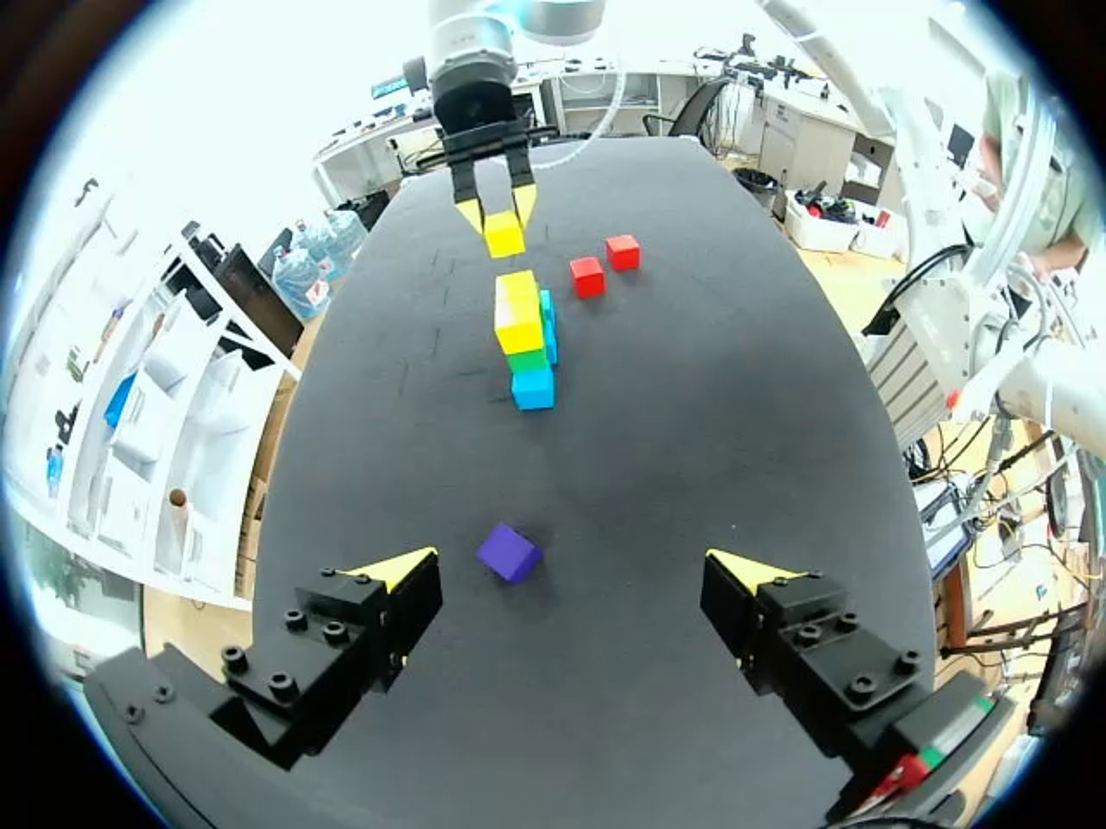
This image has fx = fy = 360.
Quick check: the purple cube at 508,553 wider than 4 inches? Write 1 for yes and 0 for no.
0
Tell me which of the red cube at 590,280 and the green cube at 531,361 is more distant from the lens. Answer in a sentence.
The red cube is the farther one.
